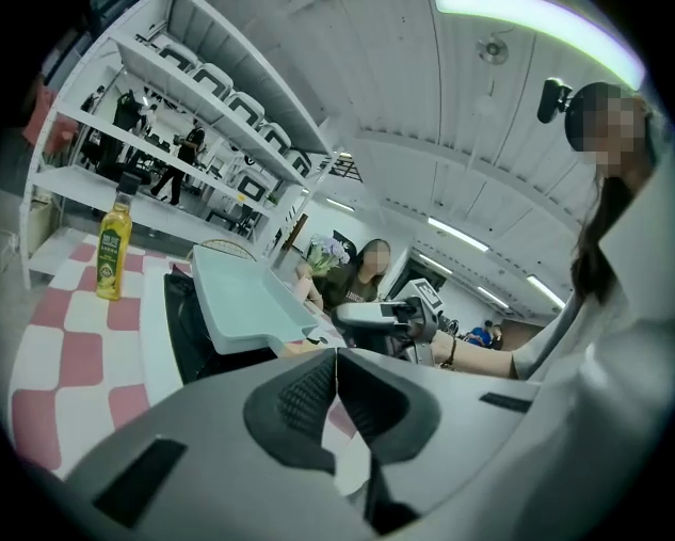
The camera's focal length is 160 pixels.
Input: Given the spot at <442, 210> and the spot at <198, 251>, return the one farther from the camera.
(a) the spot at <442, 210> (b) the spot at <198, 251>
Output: a
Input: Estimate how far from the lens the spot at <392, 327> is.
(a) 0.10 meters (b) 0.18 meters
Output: b
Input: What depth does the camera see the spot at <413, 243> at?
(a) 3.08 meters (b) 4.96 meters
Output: b
